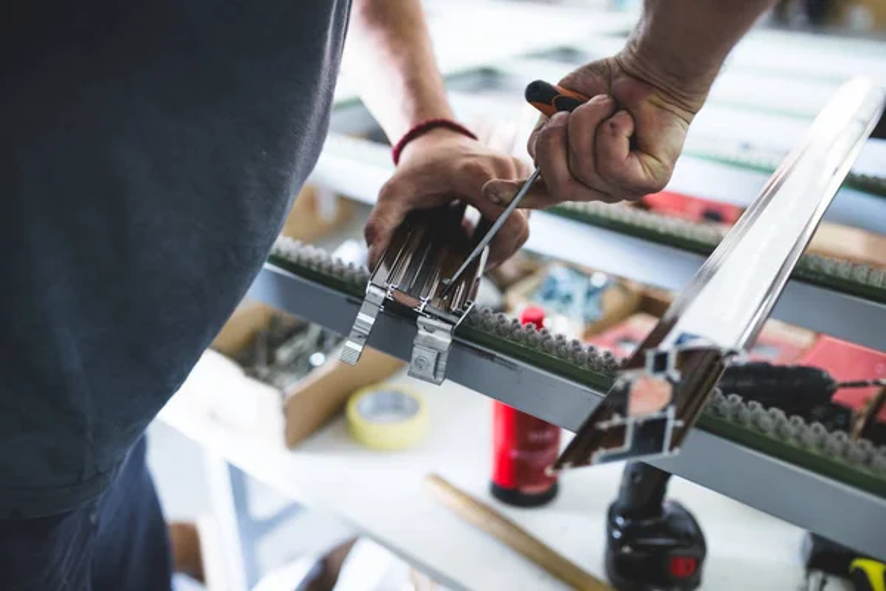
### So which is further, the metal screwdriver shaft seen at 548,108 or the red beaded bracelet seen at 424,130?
red beaded bracelet

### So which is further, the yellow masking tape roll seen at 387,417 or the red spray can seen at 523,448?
yellow masking tape roll

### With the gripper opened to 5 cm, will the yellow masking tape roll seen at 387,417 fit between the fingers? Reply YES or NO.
NO.

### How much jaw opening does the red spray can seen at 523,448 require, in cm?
6.5

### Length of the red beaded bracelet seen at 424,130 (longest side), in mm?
67

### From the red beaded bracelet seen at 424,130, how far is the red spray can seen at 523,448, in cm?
32.8

